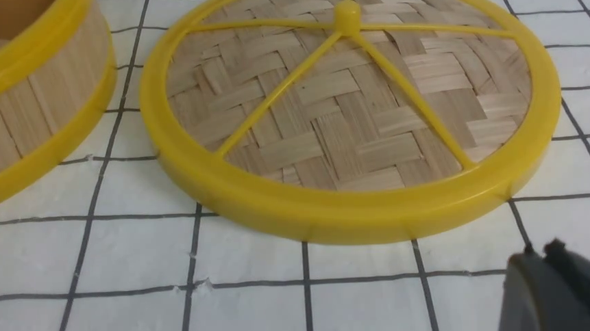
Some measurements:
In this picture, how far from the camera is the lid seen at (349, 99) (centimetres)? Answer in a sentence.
The range from the camera to the lid seen at (349, 99) is 29.2 centimetres.
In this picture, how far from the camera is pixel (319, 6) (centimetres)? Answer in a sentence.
The range from the camera to pixel (319, 6) is 34.9 centimetres.
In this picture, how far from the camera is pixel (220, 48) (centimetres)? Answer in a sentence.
The range from the camera to pixel (220, 48) is 33.6 centimetres.
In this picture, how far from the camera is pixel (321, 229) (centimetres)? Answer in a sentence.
The range from the camera to pixel (321, 229) is 26.1 centimetres.
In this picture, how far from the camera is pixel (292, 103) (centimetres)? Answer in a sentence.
The range from the camera to pixel (292, 103) is 29.4 centimetres.
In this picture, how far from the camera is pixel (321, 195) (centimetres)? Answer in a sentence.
The range from the camera to pixel (321, 195) is 26.2 centimetres.
